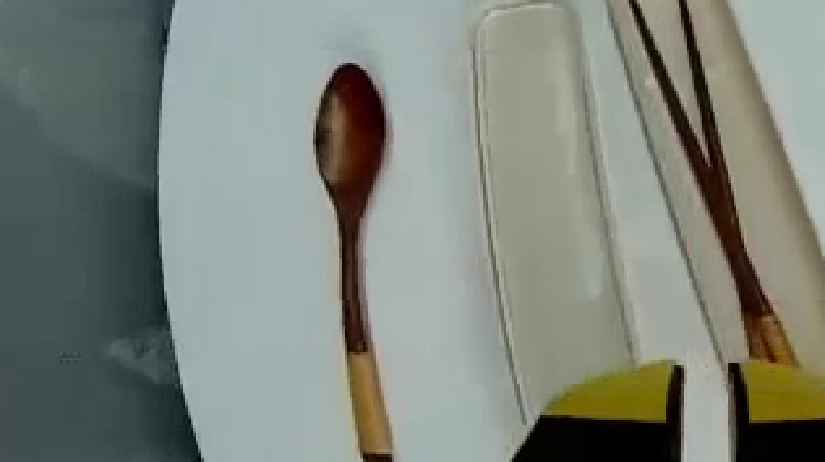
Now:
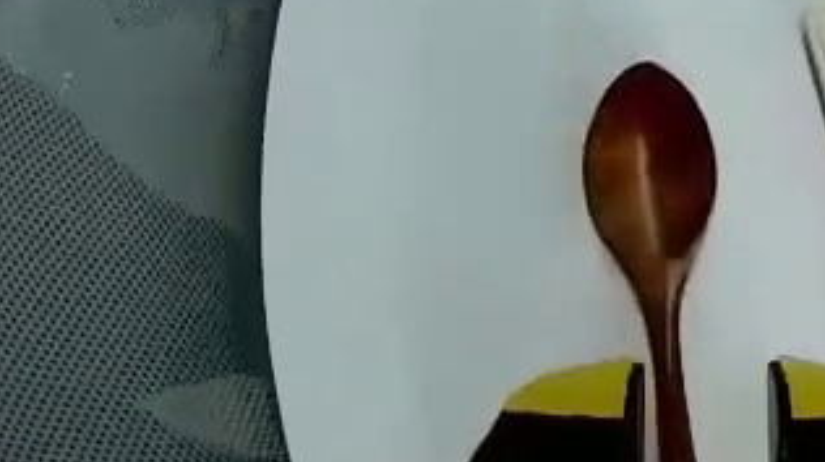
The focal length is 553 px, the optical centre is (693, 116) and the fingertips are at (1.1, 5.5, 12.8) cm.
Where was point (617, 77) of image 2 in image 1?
[333, 73]
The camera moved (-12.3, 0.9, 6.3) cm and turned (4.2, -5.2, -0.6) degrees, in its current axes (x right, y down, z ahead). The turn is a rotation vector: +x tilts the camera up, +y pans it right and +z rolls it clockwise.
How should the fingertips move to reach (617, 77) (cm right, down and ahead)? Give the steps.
In image 1: (333, 73)
Lens distortion: too large to triangulate
Estimated depth ≈ 17.0 cm
Right of the camera = (x - centre x) · depth / focal length = (617 - 693) · 17.0 / 553 = -2.3 cm
Down from the camera = (y - centre y) · depth / focal length = (77 - 116) · 17.0 / 553 = -1.2 cm
Offset = (right, down, depth) - fingertips = (-2.3, -1.2, 17.0) - (1.1, 5.5, 12.8) = (-3.4, -6.7, 4.2) cm
Between the fingers? no
